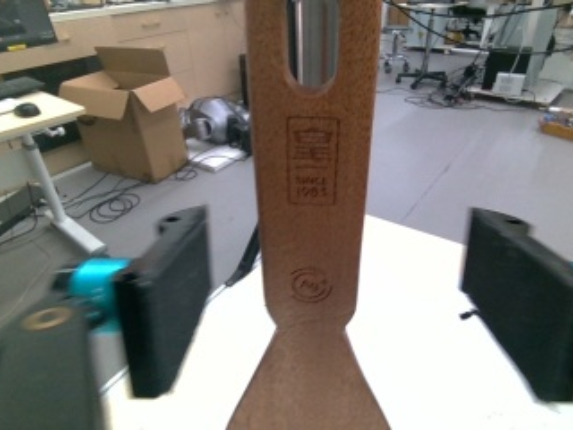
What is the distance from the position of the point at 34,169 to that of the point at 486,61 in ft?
10.968

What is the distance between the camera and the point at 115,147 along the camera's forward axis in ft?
7.474

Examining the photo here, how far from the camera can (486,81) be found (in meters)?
3.245

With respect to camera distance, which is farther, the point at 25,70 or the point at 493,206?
the point at 25,70

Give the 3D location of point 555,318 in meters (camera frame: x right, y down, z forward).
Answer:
(0.055, 0.021, 0.077)

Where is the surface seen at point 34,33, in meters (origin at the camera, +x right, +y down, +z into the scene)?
(-0.994, -0.719, 1.559)

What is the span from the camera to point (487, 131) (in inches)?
106.34

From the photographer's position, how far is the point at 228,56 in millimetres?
3307

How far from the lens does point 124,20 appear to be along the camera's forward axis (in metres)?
2.527

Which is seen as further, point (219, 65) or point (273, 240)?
point (219, 65)

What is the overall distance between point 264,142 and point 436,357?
454mm

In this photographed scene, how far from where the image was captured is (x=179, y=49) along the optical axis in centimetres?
290.5

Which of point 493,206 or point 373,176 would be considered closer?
point 493,206

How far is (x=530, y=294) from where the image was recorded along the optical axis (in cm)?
8.4

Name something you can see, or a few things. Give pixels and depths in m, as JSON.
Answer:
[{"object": "spatula", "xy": [314, 223], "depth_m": 0.074}]

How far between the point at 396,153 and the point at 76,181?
1.979 meters

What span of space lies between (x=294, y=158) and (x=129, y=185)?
94.07 inches

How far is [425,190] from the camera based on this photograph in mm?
2049
